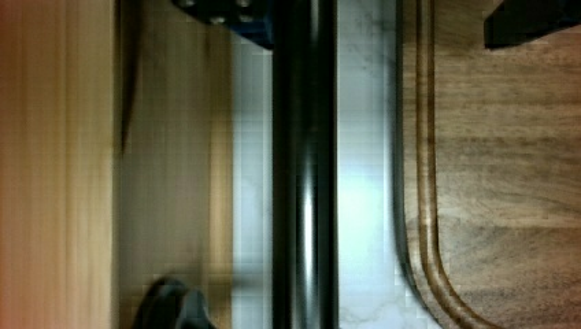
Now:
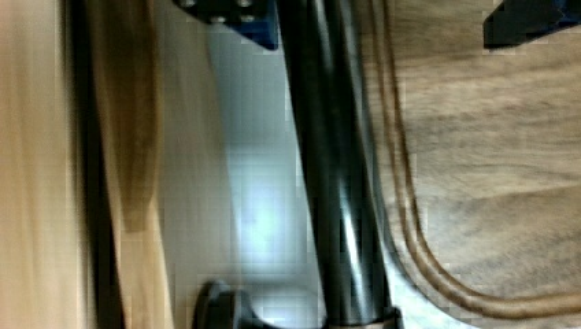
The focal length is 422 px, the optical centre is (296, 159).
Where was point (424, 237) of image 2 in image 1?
[440, 258]
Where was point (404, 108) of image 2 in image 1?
[438, 124]
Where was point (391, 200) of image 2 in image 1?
[412, 216]
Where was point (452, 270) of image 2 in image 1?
[464, 295]
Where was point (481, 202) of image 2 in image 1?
[503, 230]
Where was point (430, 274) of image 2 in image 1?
[441, 295]
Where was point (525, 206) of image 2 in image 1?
[547, 241]
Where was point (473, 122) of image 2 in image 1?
[506, 148]
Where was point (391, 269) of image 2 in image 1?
[400, 284]
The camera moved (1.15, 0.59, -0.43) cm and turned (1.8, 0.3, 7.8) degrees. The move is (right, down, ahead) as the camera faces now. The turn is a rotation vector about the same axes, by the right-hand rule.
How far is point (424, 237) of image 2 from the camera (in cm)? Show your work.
Same point in image 1: (440, 258)
Lens distortion: small
Corrected for the turn = (440, 258) rotated by (-1.8, -0.3, -7.8) degrees = (452, 251)
Parallax in x = 452 - 424 = 28 px
Pixels from centre = 452 - 296 = 156 px
Depth = (focal length * move right - pixels from centre * move ahead) / parallax = (422 * 1.15 - 156 * (-0.43)) / 28 = (485.3 - (-67.08)) / 28 = 552.38 / 28 = 19.7 cm
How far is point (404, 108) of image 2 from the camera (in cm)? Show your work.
Same point in image 1: (438, 124)
Lens distortion: small
Corrected for the turn = (438, 124) rotated by (-1.8, -0.3, -7.8) degrees = (430, 119)
Parallax in x = 430 - 404 = 26 px
Pixels from centre = 430 - 296 = 134 px
Depth = (focal length * move right - pixels from centre * move ahead) / parallax = (422 * 1.15 - 134 * (-0.43)) / 26 = (485.3 - (-57.62)) / 26 = 542.92 / 26 = 20.9 cm
